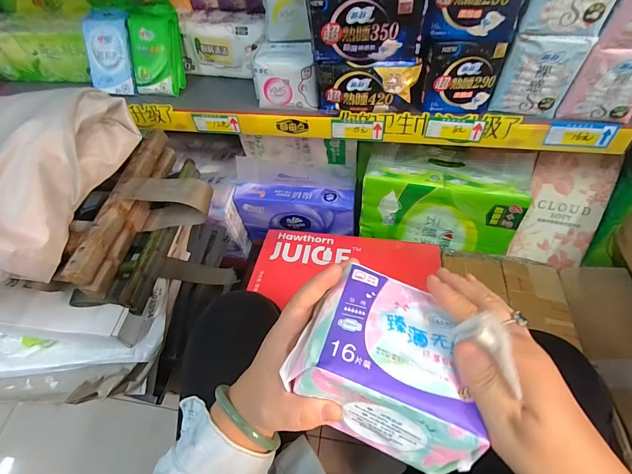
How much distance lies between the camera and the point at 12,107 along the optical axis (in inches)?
17.60

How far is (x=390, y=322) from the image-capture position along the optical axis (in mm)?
230

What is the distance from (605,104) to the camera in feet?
1.553

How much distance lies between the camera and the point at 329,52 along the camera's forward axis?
0.462m

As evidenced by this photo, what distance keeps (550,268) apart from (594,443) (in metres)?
0.503

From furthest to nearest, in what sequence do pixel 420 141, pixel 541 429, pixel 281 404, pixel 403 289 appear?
pixel 420 141 > pixel 403 289 > pixel 281 404 > pixel 541 429

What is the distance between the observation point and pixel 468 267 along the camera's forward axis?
611 millimetres

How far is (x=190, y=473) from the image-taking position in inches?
9.83

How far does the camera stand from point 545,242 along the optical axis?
2.170 ft

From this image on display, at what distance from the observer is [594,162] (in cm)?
60.1

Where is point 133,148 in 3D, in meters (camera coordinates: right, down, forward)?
(-0.299, -0.144, 0.536)

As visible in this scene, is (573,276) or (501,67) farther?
(573,276)

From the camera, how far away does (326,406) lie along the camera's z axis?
224mm

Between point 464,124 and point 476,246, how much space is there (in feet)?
0.879

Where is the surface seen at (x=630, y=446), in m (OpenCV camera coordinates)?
(0.443, 0.295, 0.462)

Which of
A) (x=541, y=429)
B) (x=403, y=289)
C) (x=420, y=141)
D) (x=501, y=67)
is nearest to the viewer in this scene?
(x=541, y=429)

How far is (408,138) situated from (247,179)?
36.1cm

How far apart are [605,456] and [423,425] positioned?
107 mm

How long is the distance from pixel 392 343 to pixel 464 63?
44.1 cm

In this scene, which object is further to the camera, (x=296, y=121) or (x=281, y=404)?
(x=296, y=121)

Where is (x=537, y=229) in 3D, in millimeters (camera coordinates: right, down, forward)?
(442, -16, 655)

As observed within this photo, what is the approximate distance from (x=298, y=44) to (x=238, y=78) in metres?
0.199

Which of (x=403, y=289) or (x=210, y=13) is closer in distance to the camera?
(x=403, y=289)
